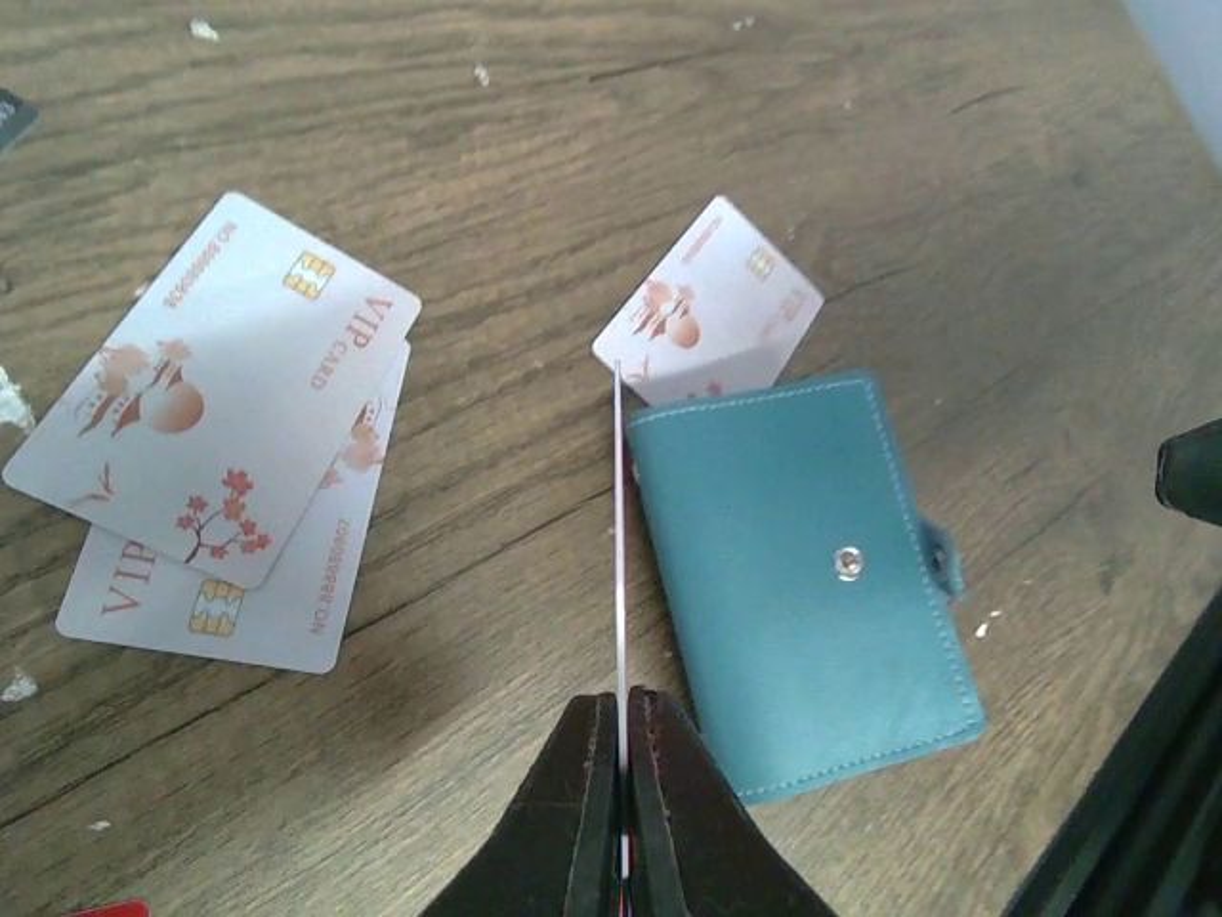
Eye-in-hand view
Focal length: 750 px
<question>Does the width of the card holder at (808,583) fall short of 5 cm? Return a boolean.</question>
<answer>false</answer>
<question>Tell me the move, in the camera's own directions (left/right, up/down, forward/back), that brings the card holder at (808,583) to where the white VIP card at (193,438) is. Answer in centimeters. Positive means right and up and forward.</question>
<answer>[-14.5, 3.7, -3.1]</answer>
